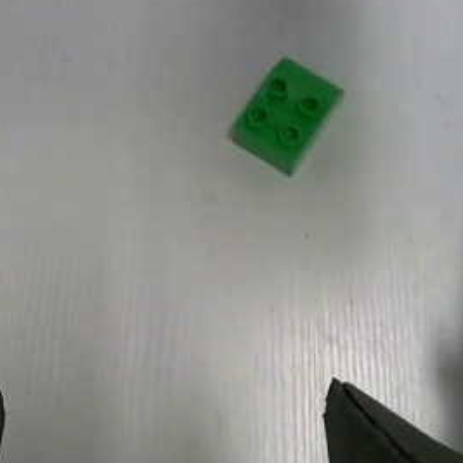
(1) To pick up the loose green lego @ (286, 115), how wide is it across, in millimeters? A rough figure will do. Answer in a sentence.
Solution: That'd be about 33 mm.
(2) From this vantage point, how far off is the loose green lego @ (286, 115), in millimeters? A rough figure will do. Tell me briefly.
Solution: Around 296 mm.
